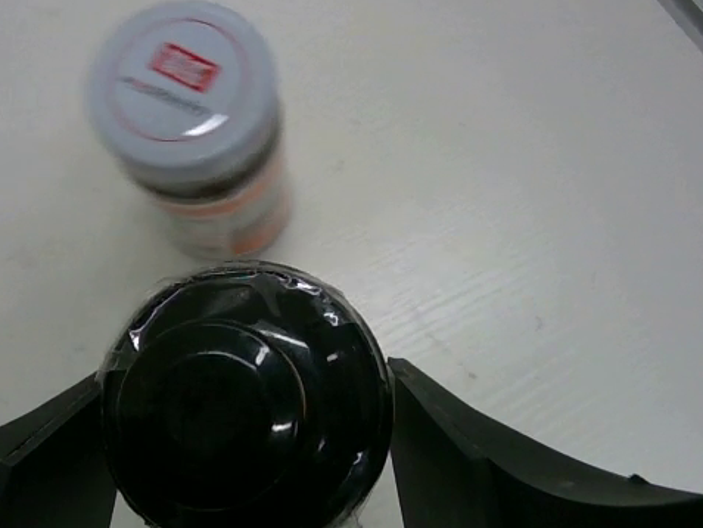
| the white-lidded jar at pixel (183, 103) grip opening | 55 mm |
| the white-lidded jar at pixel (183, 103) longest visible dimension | 98 mm |
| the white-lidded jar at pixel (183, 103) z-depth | 174 mm |
